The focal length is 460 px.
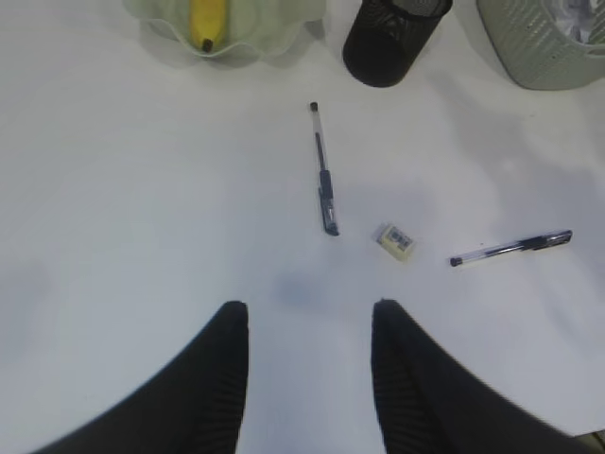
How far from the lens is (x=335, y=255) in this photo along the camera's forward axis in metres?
0.433

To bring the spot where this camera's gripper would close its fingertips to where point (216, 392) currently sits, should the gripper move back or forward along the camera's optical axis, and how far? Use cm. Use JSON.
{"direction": "back", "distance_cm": 3.6}

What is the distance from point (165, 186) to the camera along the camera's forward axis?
422mm

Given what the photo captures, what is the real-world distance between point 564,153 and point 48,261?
552 millimetres

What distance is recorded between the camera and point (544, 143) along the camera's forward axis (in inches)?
21.71

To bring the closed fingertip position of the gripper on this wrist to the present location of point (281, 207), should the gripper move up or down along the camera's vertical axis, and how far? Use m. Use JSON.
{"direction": "up", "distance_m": 0.036}

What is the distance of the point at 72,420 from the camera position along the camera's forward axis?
0.336m

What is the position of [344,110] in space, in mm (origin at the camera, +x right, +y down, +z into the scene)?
(45, -110, 502)

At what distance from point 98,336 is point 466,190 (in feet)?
1.241

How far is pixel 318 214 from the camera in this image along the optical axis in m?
0.446

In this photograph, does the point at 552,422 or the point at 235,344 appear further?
the point at 552,422

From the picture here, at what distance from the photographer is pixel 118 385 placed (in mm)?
351

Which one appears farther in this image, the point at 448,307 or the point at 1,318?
the point at 448,307

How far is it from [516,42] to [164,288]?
1.578 ft

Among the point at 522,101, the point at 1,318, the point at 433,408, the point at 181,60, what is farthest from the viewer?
the point at 522,101

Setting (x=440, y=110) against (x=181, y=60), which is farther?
(x=440, y=110)

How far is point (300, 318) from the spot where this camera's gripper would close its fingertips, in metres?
0.289

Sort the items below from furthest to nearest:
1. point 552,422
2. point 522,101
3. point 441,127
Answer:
1. point 522,101
2. point 441,127
3. point 552,422

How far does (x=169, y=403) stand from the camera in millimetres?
74

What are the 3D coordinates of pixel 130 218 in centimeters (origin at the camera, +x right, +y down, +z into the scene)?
(-14.8, 0.6, 40.3)

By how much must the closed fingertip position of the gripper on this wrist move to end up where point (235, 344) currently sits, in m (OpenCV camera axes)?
(-0.017, -0.003, -0.020)

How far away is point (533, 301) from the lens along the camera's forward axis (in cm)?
46.4

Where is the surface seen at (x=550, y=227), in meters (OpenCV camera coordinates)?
(0.267, 0.017, 0.505)

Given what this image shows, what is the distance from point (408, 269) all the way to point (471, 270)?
6.7 centimetres

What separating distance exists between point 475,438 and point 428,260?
0.404m

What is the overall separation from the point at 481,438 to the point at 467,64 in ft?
1.901

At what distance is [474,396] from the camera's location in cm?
7.6
